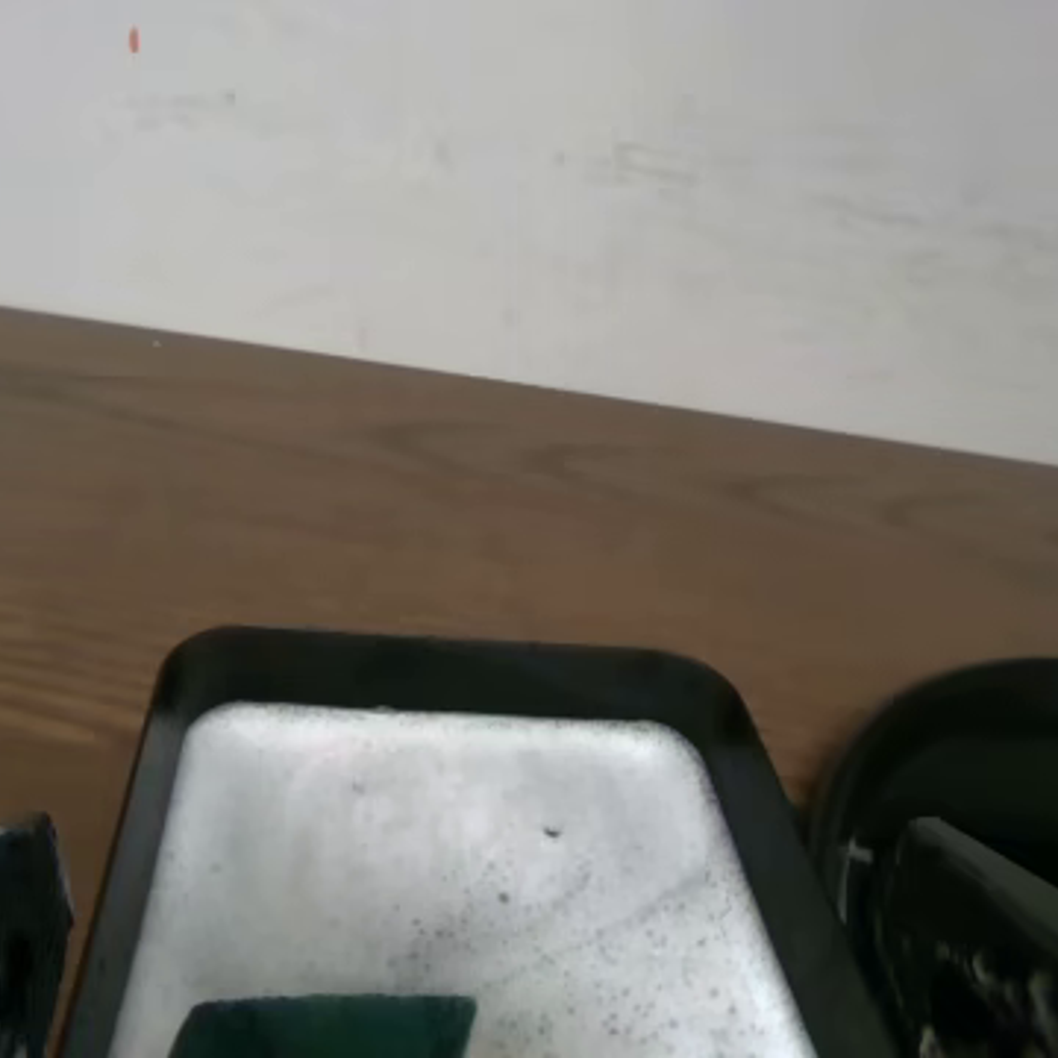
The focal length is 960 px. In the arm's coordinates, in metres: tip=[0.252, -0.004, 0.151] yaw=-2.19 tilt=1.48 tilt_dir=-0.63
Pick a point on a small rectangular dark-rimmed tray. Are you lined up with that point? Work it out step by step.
Small rectangular dark-rimmed tray: at (471, 809)
Spot straight below the gripper: below the picture
Offset right in the picture: about 0.021 m
Offset up in the picture: about 0.143 m
Picture right, in the arm's axes = (cos(yaw), sin(yaw)) = (cos(-2.19), sin(-2.19)) = (-0.580, -0.814)
Picture up, in the arm's axes = (-sin(yaw), cos(yaw)) = (0.814, -0.580)
Move = offset right * picture right + offset up * picture up = 0.021 * (-0.580, -0.814) + 0.143 * (0.814, -0.580) = (0.104, -0.100) m
New position = tip + move = (0.252, -0.004) + (0.104, -0.100) = (0.356, -0.104) m
Distance to move = sqrt(0.104^2 + (-0.100)^2) = 0.144 m
Lined up (within 0.02 m)? 0.144 >= 0.02, so no
